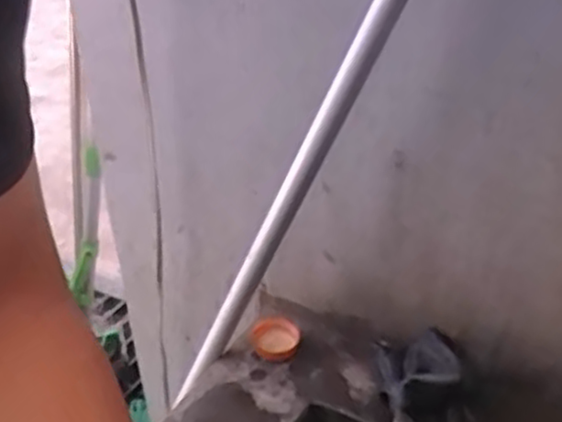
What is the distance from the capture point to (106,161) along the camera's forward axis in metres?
0.93

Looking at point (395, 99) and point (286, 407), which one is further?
point (286, 407)

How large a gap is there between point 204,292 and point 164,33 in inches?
13.61

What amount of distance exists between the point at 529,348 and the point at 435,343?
0.306 ft

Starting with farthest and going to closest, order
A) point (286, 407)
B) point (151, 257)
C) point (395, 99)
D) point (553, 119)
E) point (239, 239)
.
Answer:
point (151, 257) > point (239, 239) > point (286, 407) > point (395, 99) > point (553, 119)

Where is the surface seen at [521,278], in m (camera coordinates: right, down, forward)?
(0.230, 0.065, 0.707)

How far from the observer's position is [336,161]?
2.495 ft

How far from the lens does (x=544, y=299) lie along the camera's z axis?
2.319 feet

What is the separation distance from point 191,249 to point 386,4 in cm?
44.9

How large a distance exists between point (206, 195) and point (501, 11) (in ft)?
1.32

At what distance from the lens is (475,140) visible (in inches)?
26.76

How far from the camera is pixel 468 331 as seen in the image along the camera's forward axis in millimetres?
770

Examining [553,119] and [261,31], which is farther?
[261,31]

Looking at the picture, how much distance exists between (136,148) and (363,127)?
0.29 meters

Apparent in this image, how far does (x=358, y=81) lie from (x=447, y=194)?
14.4cm

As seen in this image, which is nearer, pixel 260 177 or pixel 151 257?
pixel 260 177

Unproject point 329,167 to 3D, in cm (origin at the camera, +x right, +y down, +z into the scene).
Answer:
(5.1, -4.6, 76.9)

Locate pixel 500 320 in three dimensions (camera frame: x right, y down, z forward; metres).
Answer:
(0.221, 0.111, 0.744)

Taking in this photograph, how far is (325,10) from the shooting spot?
66.4cm

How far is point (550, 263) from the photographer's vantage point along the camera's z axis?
687 mm

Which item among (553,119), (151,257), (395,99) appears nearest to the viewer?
(553,119)

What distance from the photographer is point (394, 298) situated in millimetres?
804

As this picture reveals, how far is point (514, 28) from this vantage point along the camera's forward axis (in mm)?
619
